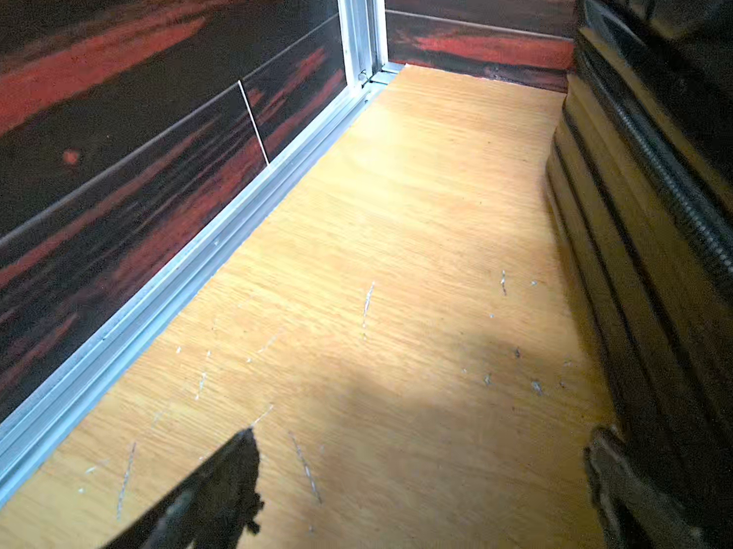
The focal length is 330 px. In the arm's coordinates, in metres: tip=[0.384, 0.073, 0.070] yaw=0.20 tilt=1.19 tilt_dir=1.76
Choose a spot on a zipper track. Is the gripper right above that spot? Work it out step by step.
Zipper track: at (729, 265)
Where the gripper would land: (402, 479)
Gap right in the image ≈ 0.080 m
Gap up in the image ≈ 0.028 m
Image right, in the arm's axes = (cos(yaw), sin(yaw)) = (cos(0.20), sin(0.20)) = (0.980, 0.199)
Image up, in the arm's axes = (-sin(yaw), cos(yaw)) = (-0.199, 0.980)
Move = gap right * image right + gap up * image up = 0.080 * (0.980, 0.199) + 0.028 * (-0.199, 0.980) = (0.073, 0.043) m
Goal = tip + move = (0.384, 0.073) + (0.073, 0.043) = (0.457, 0.116) m
Distance to move = sqrt(0.073^2 + 0.043^2) = 0.085 m
Lined up (within 0.02 m)? 0.085 >= 0.02, so no
